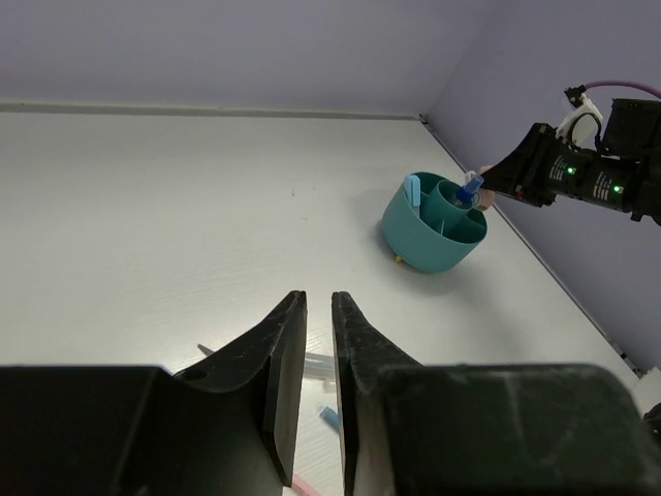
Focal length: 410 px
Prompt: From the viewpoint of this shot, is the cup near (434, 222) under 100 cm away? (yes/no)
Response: Yes.

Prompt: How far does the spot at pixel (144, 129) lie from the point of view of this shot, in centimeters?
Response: 59.5

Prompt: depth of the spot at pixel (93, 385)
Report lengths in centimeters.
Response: 3.3

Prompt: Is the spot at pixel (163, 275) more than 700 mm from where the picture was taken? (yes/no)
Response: No.

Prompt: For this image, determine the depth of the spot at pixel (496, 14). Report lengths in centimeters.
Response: 84.6

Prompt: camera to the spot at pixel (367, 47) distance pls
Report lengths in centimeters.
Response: 77.4

